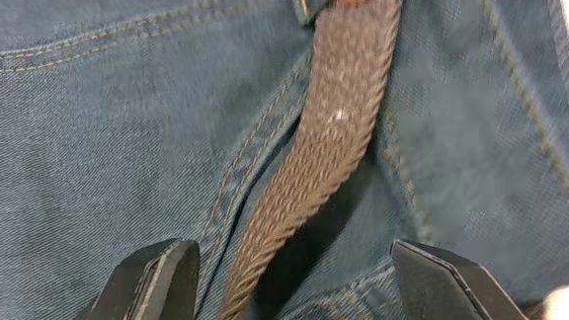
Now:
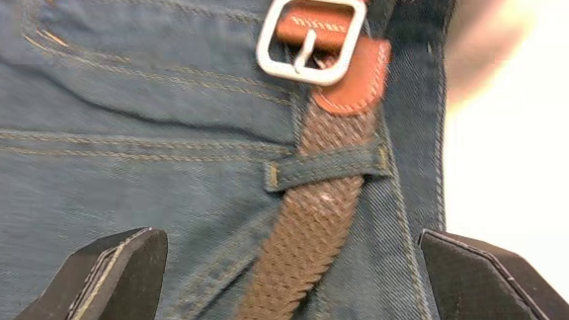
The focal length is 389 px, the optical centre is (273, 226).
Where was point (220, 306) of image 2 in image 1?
[273, 163]
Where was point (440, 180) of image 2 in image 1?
out of view
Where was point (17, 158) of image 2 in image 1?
[51, 71]
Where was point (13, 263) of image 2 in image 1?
[74, 173]
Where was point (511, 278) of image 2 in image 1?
on the gripper
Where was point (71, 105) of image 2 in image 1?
out of view
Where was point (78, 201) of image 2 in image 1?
[115, 97]
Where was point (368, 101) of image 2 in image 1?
out of view
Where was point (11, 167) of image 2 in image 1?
[48, 82]
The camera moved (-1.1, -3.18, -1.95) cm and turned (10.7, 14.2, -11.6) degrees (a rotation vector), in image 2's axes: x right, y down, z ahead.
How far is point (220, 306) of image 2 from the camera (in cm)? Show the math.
In image 1: (273, 163)
Lens distortion: small
With the camera's turn undone = (273, 163) rotated by (-10.7, -14.2, 11.6) degrees = (181, 227)
Parallax in y = 227 − 306 = -79 px
Pixels from centre = 227 − 226 = 1 px
Depth = (focal length × move down − pixels from centre × move ahead) / parallax = (389 × (-3.18) − 1 × (-1.95)) / (-79) = (-1237.02 − (-1.95)) / (-79) = -1235.07 / (-79) = 15.6 cm
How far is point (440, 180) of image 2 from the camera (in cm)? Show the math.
In image 1: out of view, so can't triangulate
Estimated depth ≈ 17.7 cm
